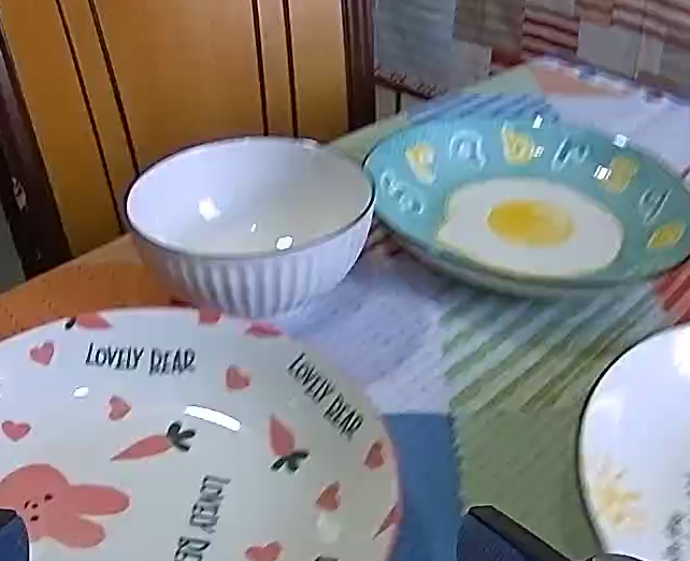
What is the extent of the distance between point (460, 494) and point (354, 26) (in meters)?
0.56

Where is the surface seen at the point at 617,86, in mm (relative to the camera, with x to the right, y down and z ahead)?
(246, -174, 677)

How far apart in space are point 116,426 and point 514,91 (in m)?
0.46

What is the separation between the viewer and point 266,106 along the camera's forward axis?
737mm

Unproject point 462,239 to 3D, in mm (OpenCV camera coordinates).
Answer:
(65, -23, 442)

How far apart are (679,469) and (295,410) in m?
0.16

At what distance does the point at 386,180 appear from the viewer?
471 mm

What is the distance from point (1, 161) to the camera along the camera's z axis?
0.57m

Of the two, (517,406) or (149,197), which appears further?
(149,197)

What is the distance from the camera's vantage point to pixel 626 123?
1.991 ft

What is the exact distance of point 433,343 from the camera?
37.9 cm

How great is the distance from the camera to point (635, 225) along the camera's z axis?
457mm

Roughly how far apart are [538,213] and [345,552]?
27.5 centimetres

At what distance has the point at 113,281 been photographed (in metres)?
0.42

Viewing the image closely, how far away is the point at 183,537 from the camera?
27.2 centimetres

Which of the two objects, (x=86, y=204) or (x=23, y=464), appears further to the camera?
(x=86, y=204)

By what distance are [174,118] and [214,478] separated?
455 mm

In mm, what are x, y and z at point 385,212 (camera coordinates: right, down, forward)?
(23, -38, 445)

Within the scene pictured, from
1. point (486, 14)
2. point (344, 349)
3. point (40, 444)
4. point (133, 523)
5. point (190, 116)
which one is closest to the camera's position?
point (133, 523)

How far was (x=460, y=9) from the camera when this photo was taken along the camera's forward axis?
159.5cm

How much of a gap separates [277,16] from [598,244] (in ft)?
1.33

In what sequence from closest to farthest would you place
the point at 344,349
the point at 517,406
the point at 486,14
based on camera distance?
the point at 517,406
the point at 344,349
the point at 486,14

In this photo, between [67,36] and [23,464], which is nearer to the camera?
[23,464]
